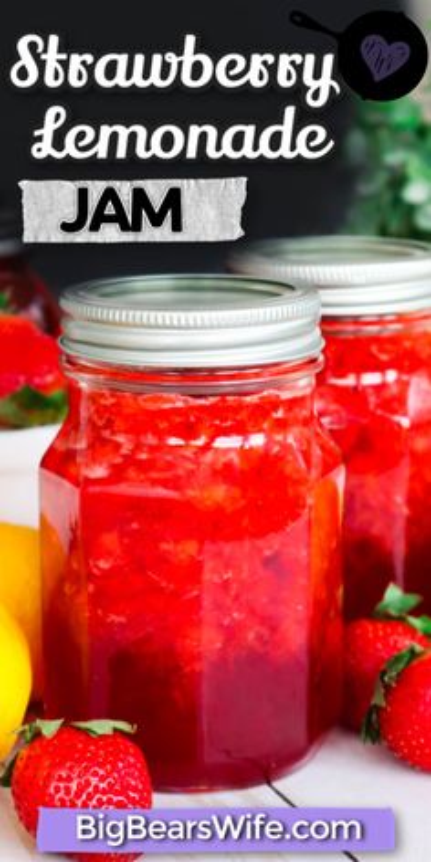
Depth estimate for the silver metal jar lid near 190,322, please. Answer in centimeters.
64.2
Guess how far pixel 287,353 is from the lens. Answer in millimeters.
656
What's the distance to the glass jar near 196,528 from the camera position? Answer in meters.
0.652
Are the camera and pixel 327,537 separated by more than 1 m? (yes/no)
no
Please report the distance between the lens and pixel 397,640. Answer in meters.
0.706
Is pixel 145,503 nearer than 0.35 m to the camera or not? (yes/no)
no
